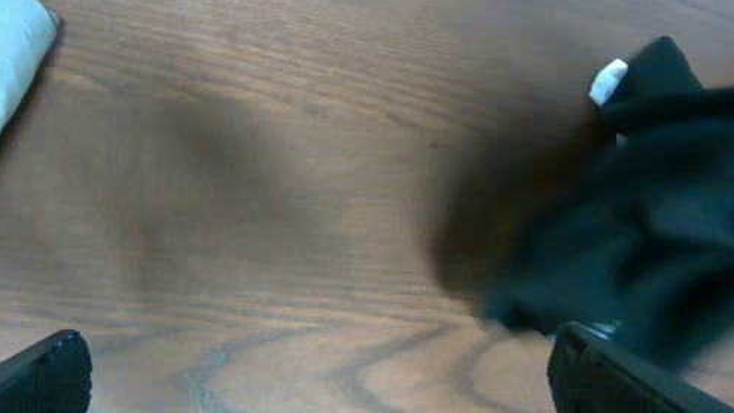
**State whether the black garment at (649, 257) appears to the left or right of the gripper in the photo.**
Right

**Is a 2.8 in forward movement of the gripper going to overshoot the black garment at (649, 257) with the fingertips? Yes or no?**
No

